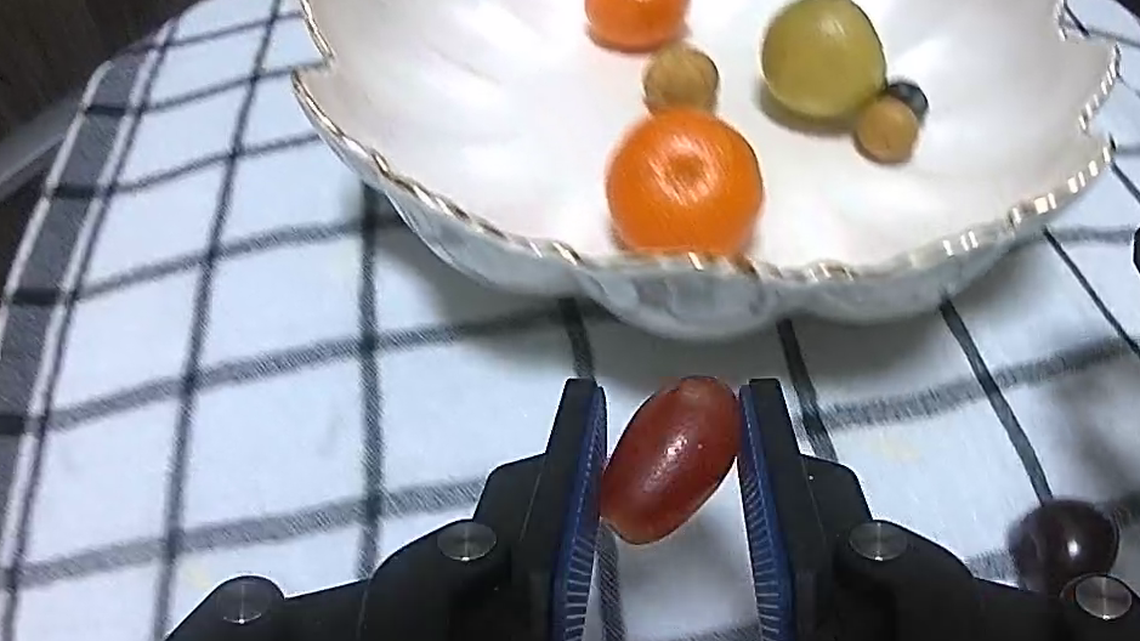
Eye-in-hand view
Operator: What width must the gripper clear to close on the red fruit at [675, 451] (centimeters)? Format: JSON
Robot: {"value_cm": 1.7}
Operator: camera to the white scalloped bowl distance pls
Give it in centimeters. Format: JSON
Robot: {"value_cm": 28.3}
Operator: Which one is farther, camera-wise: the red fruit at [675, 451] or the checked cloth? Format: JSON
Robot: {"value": "checked cloth"}
